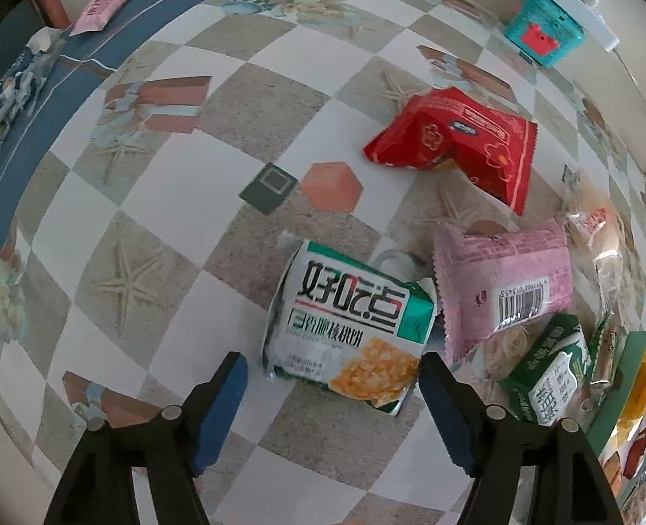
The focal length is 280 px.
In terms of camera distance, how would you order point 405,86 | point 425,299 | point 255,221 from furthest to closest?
1. point 405,86
2. point 255,221
3. point 425,299

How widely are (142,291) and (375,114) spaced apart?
0.535 feet

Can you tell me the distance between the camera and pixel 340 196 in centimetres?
14.1

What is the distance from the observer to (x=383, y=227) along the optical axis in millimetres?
140

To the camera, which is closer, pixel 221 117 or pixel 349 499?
pixel 349 499

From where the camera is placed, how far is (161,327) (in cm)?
12.0

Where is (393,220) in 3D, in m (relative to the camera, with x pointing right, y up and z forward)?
(0.036, 0.022, 0.141)

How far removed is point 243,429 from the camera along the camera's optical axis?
0.12 m

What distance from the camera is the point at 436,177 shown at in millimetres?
149

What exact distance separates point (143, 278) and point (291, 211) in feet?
0.28

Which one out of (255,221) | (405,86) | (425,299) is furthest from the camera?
(405,86)

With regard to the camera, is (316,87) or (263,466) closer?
(263,466)

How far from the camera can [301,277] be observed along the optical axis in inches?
4.21

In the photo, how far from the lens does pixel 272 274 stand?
131 mm

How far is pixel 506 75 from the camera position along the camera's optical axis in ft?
0.59

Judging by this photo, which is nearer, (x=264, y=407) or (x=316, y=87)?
(x=264, y=407)

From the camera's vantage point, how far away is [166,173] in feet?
0.44

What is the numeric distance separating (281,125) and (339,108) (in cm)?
3.7

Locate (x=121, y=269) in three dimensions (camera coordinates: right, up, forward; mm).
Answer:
(-107, -2, 122)

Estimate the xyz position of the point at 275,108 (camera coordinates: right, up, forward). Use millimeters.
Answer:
(-28, 90, 146)

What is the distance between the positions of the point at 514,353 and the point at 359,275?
0.385ft

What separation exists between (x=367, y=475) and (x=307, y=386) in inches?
2.46

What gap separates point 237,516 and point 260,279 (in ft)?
0.45
